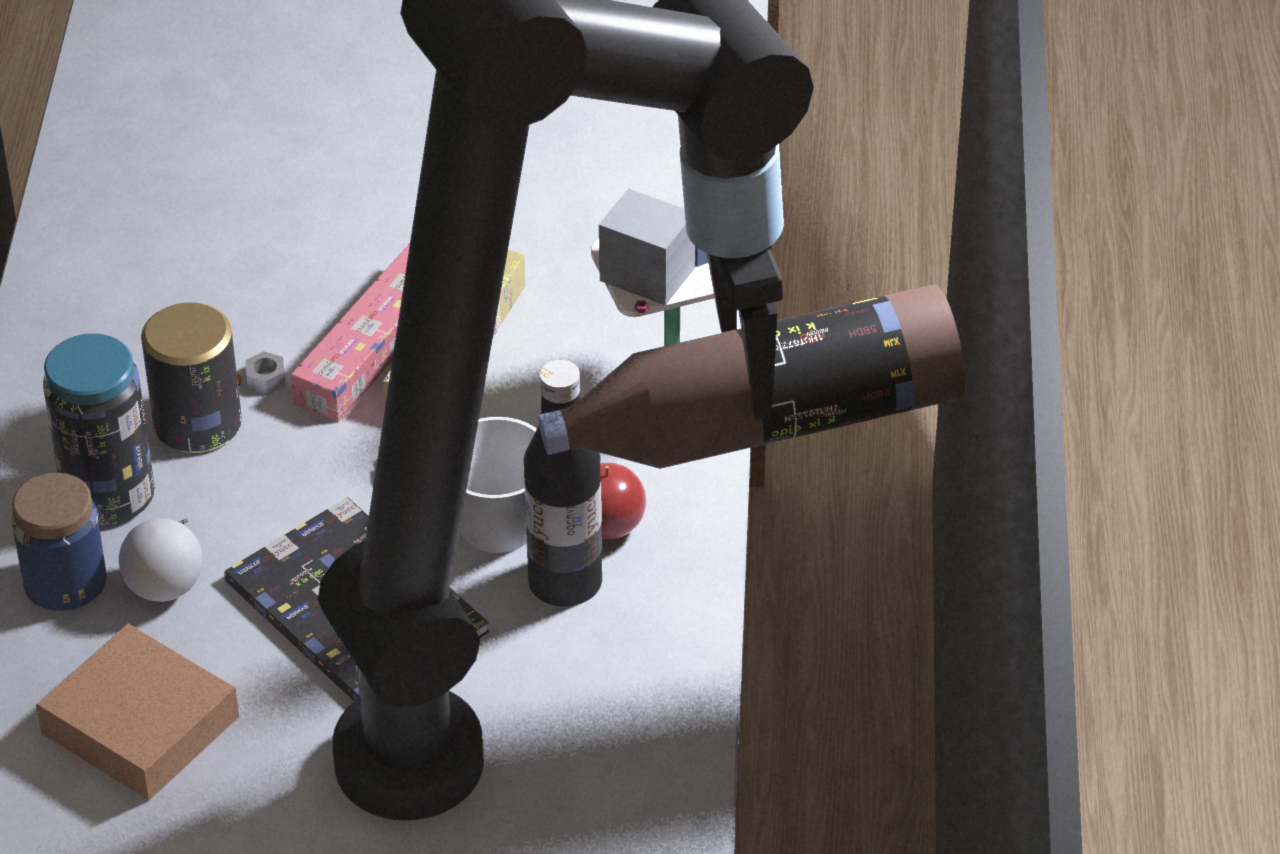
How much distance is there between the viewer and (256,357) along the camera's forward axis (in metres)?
3.073

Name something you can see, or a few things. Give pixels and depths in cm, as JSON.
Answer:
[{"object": "jar", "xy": [100, 423], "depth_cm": 287.0}, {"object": "box", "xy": [353, 348], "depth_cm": 305.4}]

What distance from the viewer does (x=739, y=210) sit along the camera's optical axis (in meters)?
2.513

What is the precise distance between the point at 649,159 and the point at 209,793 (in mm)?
810

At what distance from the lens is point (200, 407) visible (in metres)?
2.976

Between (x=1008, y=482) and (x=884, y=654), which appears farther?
(x=884, y=654)

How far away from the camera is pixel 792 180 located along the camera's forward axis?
454.8cm

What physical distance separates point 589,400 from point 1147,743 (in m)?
1.418

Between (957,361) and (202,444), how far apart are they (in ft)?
2.268

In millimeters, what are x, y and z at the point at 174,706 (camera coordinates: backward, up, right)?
(-2774, -214, -357)

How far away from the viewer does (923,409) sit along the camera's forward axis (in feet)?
13.974

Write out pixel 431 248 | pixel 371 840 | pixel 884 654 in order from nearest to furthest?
pixel 431 248 → pixel 371 840 → pixel 884 654

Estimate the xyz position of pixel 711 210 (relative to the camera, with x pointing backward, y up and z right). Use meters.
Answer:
(-2.517, 0.151, 0.050)

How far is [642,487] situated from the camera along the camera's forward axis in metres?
2.928

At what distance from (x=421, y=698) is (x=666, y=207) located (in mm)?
485

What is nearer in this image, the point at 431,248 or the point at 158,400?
the point at 431,248

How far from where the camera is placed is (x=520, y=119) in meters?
2.322

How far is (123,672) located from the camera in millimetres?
2798
